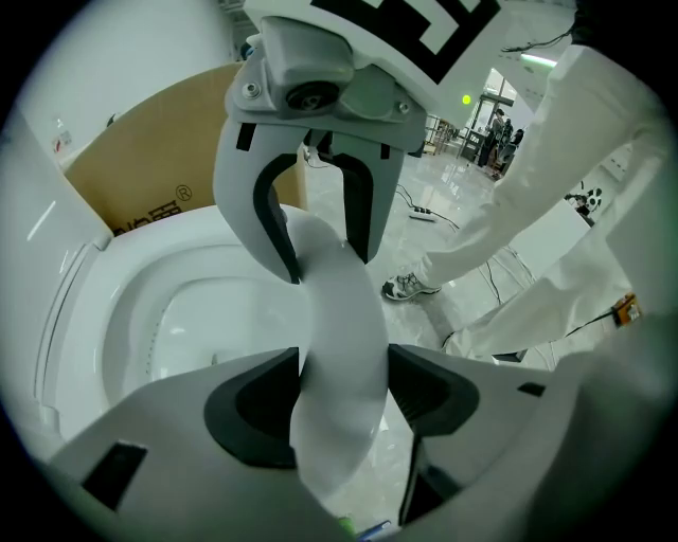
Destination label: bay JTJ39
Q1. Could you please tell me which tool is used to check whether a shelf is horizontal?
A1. A spirit level

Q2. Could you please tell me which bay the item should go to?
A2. Bay JTJ39

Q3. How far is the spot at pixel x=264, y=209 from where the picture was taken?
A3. Approximately 7.5 centimeters.

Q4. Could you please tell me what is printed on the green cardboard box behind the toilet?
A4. The cardboard is brown, not green.

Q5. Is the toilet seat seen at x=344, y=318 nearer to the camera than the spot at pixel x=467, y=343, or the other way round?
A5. The toilet seat seen at x=344, y=318.

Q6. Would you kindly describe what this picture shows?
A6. A fisheye view shows grey gripper jaws around a smooth white curved piece at a white toilet, with cardboard behind it and a person in light trousers standing on a shiny floor.

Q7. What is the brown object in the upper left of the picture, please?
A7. It is a piece of cardboard with dark printing on it.

